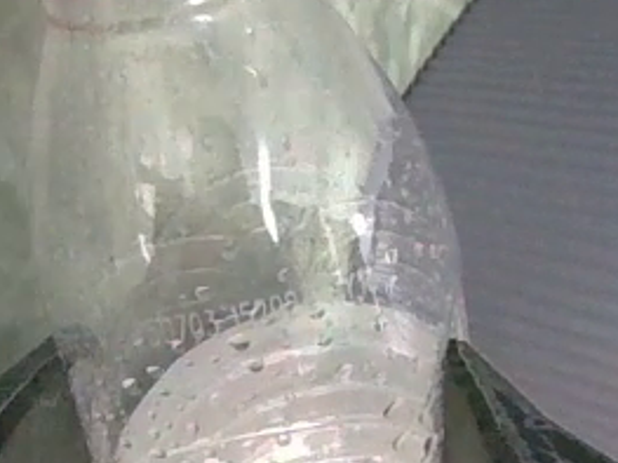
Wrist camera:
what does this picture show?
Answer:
A close-up of a transparent plastic bottle with droplets on it, between dark gripper parts.
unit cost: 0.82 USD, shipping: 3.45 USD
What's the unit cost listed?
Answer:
0.82 USD
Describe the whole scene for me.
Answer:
A clear plastic bottle fills most of the view, with droplets and faint printed characters on it. Dark gripper parts show at the lower left and lower right edges. Behind it there's a pale greenish surface and a dark grey ridged area on the right.
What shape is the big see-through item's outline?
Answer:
It's rounded, with curved sides that narrow toward the top.
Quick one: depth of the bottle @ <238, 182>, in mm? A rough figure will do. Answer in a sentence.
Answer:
It's 117 mm away.
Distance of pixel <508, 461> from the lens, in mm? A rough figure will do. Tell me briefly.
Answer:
Estimated at 94 mm.
